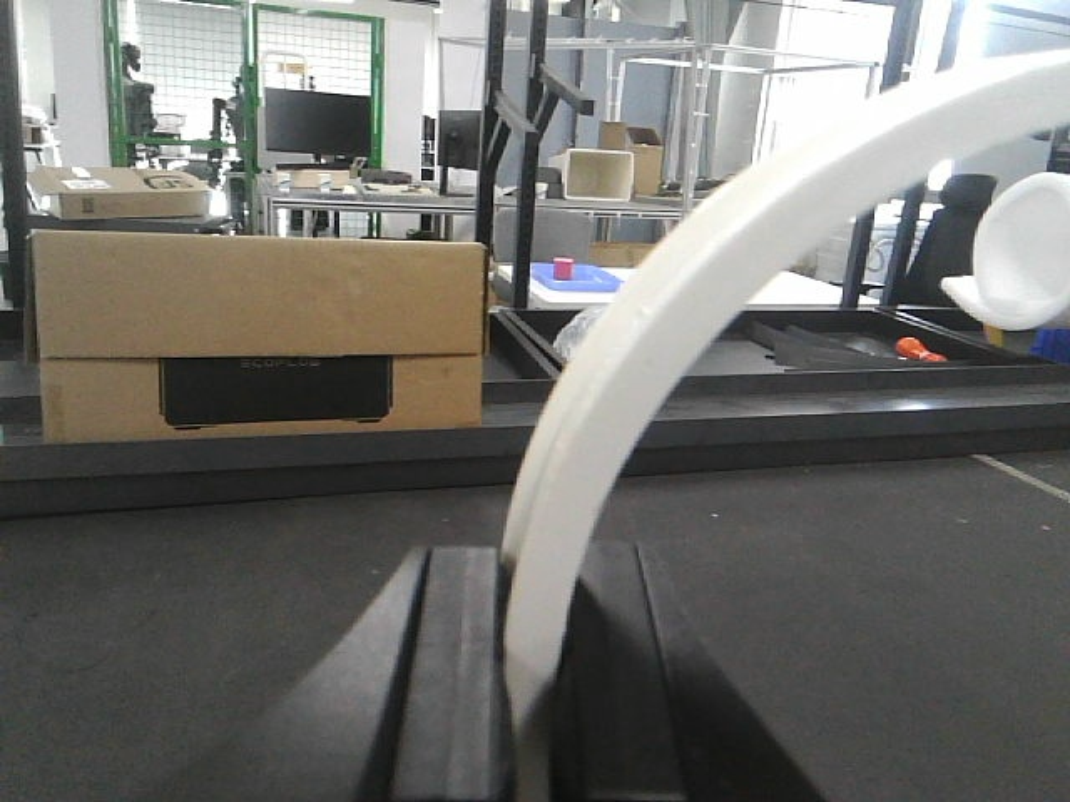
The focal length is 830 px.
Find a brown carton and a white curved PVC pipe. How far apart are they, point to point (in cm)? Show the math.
Brown carton: at (176, 335), depth ≈ 88.5 cm
White curved PVC pipe: at (763, 218), depth ≈ 8.7 cm
Difference in the image plane ≈ 38.5 cm
Depth difference = 88.5 - 8.7 = 79.8 cm
Distance = √(difference in the image plane² + depth difference²) = √(38.5² + 79.8²) = 88.6 cm
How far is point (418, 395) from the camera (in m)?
0.965
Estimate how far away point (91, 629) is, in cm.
70.4
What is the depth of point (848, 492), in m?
1.077
